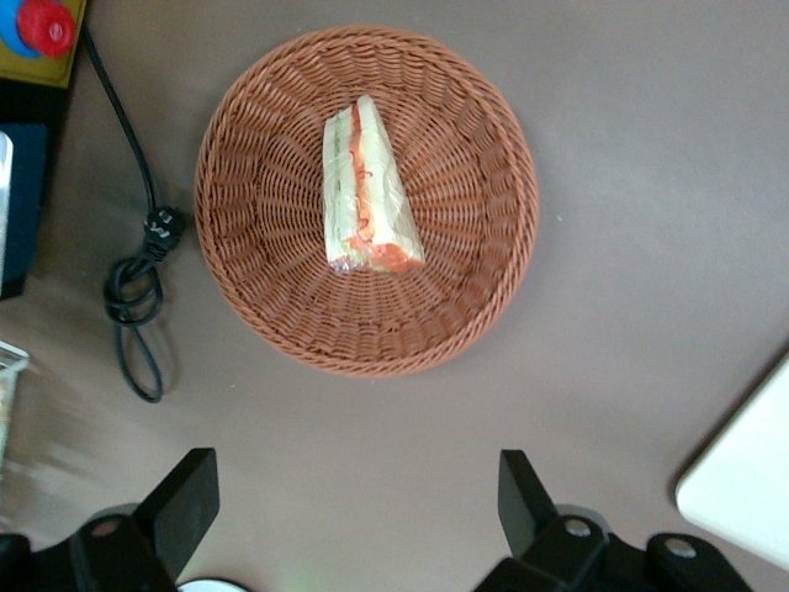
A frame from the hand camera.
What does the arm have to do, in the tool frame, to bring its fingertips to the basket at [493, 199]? Right: 9.8 centimeters; up: 9.9 centimeters; forward: 27.5 centimeters
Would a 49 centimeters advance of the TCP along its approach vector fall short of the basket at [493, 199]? No
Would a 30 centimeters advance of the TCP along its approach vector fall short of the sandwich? No
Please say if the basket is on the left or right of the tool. Right
